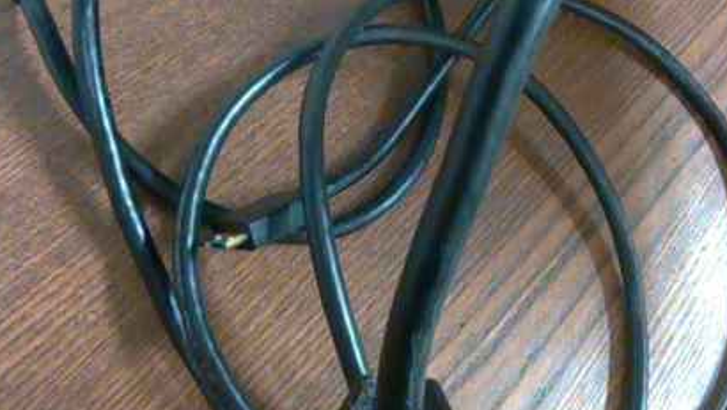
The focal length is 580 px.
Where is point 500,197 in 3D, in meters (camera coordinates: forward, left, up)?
(0.173, -0.042, 0.002)

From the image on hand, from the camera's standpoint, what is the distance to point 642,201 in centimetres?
18.3

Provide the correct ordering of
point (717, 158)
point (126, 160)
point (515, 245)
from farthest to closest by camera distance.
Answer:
point (717, 158), point (515, 245), point (126, 160)

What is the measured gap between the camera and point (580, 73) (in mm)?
194

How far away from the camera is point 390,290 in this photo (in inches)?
6.21

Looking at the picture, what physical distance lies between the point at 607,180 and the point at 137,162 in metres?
0.14

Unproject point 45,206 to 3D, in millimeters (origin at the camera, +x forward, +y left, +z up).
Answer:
(148, 78, 0)

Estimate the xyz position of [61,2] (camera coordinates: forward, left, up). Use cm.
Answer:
(16.5, 8.3, 5.6)

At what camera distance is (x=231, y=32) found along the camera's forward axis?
17.2cm

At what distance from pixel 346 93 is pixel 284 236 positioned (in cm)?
4.9

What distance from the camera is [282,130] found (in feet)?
0.55

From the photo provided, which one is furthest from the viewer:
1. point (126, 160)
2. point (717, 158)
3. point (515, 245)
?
point (717, 158)

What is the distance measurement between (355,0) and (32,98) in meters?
0.10

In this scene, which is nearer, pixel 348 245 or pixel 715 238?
pixel 348 245

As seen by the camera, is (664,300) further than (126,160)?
Yes

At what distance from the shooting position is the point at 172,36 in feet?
0.55

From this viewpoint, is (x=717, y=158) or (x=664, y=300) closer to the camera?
(x=664, y=300)

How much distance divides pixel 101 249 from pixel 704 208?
0.19m

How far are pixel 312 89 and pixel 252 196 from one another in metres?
0.03

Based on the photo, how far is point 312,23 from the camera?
0.18 meters

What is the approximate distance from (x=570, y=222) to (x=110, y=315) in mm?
131

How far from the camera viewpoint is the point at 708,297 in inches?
6.98

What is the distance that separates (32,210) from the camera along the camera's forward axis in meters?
0.15
